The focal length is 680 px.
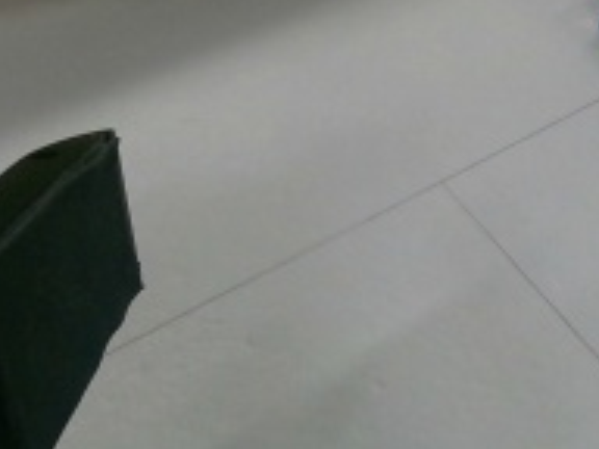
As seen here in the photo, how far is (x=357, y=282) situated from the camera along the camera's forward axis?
16.3cm

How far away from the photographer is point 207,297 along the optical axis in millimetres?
163

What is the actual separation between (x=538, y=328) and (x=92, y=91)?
141 millimetres

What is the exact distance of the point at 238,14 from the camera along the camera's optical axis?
223mm

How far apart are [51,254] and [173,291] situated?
0.271 feet

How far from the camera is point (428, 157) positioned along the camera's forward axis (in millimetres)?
185

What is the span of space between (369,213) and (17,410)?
0.373ft

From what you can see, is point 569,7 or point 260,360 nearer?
point 260,360

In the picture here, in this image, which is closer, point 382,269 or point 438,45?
point 382,269

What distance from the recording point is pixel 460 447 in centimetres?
14.0

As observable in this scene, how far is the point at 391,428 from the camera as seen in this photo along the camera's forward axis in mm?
143

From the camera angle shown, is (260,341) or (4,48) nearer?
(260,341)

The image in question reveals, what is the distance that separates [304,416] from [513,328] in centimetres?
5.2

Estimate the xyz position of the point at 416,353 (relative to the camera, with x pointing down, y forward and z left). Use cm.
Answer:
(2.9, 15.2, -2.7)

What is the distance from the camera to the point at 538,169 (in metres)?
0.181

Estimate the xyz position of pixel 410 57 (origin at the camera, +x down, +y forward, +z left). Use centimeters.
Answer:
(-5.2, 20.9, -3.5)

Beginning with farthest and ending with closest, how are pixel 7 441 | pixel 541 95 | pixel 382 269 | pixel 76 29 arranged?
pixel 76 29 → pixel 541 95 → pixel 382 269 → pixel 7 441

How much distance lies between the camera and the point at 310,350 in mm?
153

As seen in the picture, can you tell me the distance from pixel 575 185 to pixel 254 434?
0.349 feet

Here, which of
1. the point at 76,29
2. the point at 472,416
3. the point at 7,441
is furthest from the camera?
the point at 76,29

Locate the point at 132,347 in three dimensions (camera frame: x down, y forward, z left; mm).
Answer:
(28, 156, 37)

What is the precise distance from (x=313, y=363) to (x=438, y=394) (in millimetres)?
28

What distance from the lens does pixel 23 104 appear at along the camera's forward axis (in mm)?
202
